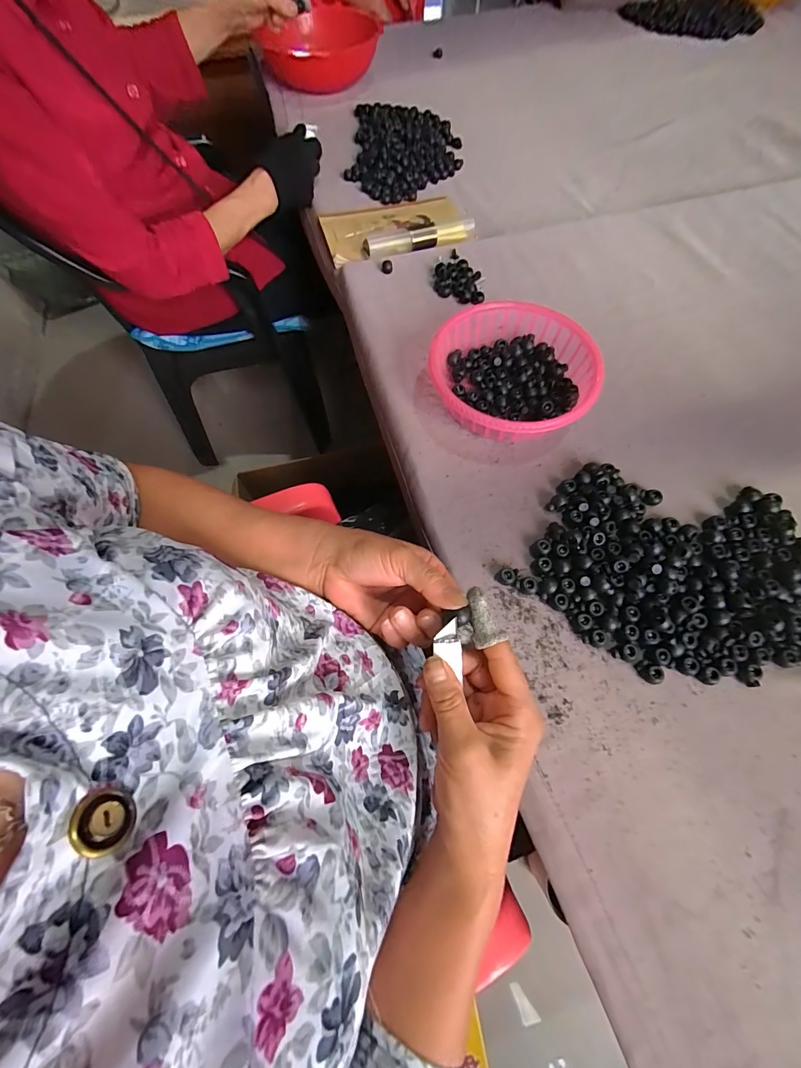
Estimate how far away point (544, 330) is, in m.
0.396
